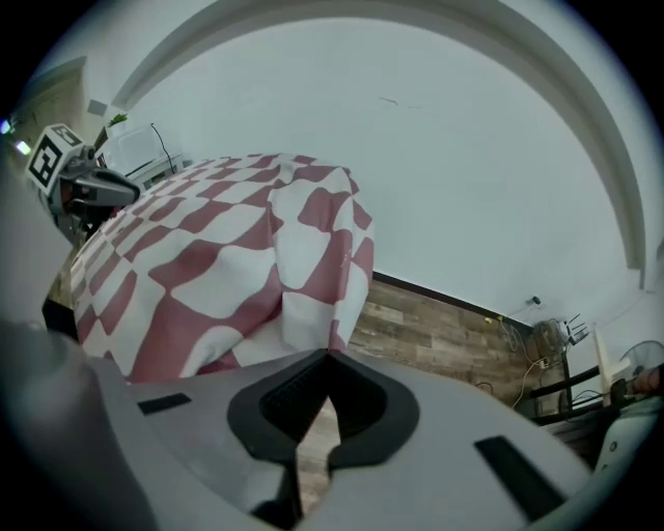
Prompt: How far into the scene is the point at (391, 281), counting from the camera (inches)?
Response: That's 39.4 in.

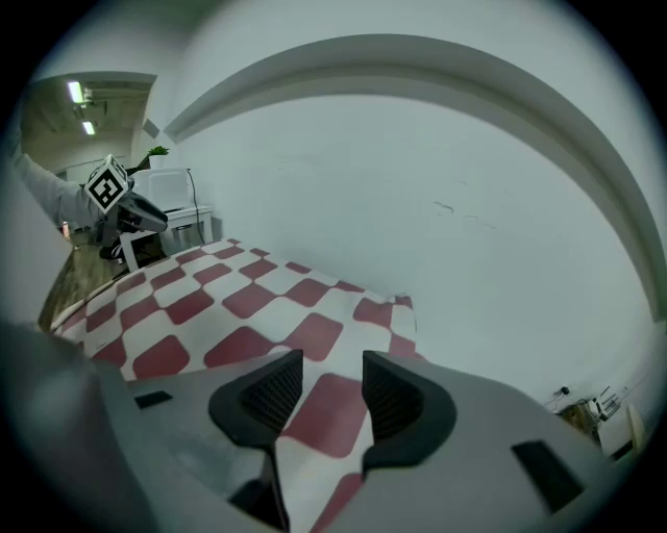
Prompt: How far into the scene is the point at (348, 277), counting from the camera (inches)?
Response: That's 26.4 in.

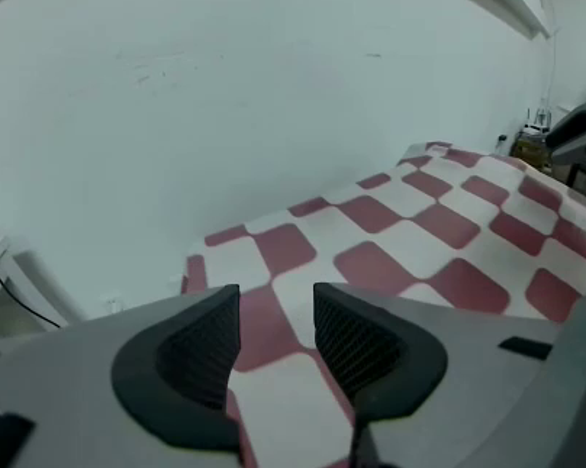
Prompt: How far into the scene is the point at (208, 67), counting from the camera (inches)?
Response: That's 14.8 in.

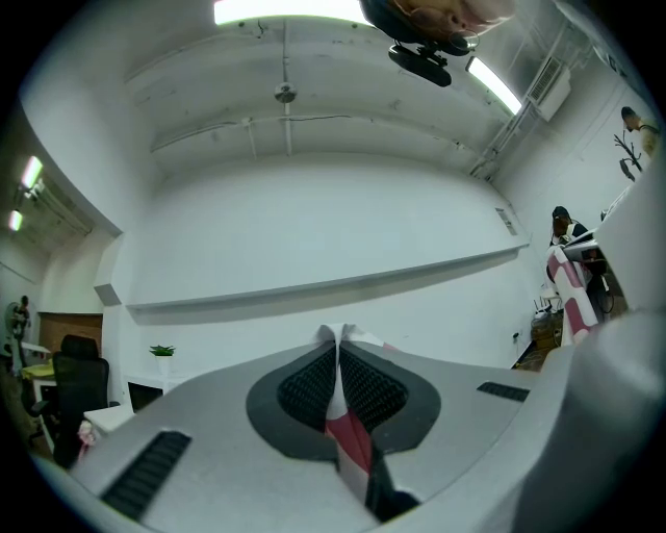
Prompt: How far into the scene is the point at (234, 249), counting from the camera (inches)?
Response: That's 39.5 in.

